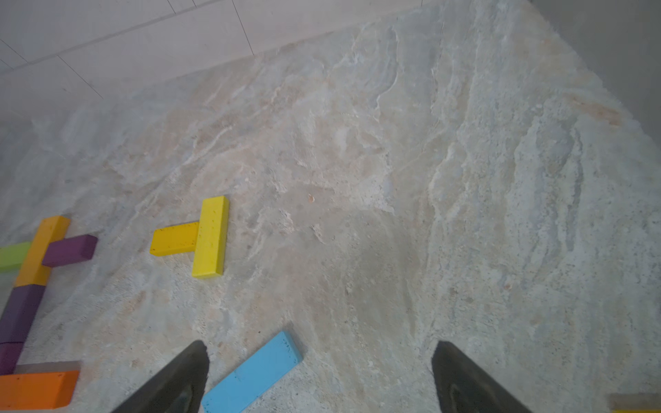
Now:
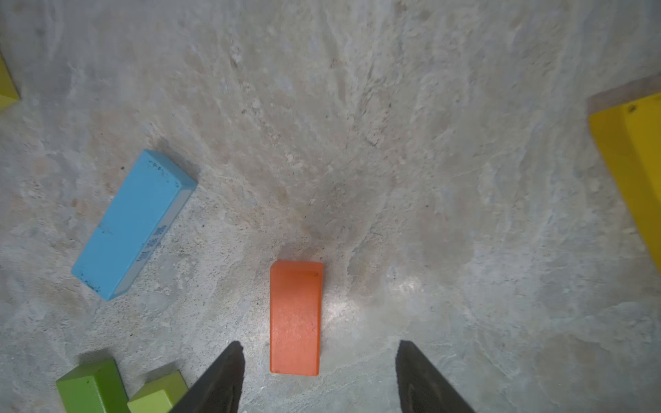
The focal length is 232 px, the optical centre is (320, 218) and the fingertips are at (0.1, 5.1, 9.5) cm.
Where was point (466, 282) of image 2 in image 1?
out of view
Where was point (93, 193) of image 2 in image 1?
[234, 342]
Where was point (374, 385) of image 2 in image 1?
out of view
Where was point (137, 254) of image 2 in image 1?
[249, 403]
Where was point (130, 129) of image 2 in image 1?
[274, 310]
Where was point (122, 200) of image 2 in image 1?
[255, 361]
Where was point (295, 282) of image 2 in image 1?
out of view
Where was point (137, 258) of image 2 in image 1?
[247, 405]
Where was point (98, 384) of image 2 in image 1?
out of view
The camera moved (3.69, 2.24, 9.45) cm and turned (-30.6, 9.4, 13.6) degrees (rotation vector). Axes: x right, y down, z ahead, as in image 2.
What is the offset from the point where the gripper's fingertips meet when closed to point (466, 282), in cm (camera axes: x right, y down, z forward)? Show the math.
Match in image 1: out of view, so can't triangulate
Depth by eye ≈ 13.9 cm
Right of the camera ≈ 8.8 cm
Down from the camera ≈ 3.5 cm
From the fingertips = (right, down, depth) − fingertips = (8.8, 3.5, 13.9) − (0.1, 5.1, 9.5) = (8.7, -1.6, 4.4) cm
If I closed now, would that point be between the fingertips? no
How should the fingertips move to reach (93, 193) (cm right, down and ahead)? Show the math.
Match in image 1: (234, 342)
Lens distortion: small
Corrected for the turn = (234, 342) rotated by (30.6, -9.4, -13.6) degrees = (219, 231)
Parallax in x = 219 − 93 = 126 px
Pixels from centre = 219 − 320 = -101 px
Depth = (focal length × move right − pixels from centre × move ahead) / parallax = (232 × 3.69 − (-101) × 9.45) / 126 = (856.08 − (-954.45)) / 126 = 1810.53 / 126 = 14.4 cm
Right of the camera = (x − centre x) × depth / focal length = (93 − 320) × 14.4 / 232 = -14.1 cm
Down from the camera = (y − centre y) × depth / focal length = (193 − 218) × 14.4 / 232 = -1.6 cm
From the fingertips = (right, down, depth) − fingertips = (-14.1, -1.6, 14.4) − (0.1, 5.1, 9.5) = (-14.2, -6.7, 4.9) cm
If I closed now, would that point be between the fingertips? no
